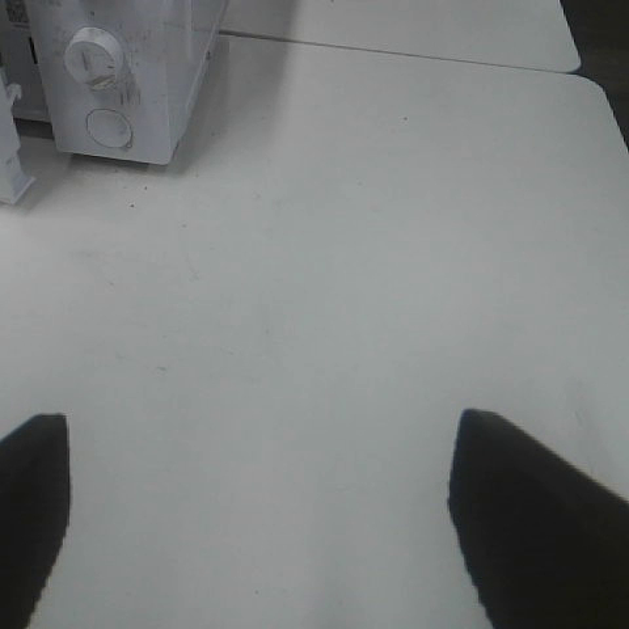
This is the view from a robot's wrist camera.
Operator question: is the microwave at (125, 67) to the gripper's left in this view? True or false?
true

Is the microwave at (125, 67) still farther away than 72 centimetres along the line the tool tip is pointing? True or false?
false

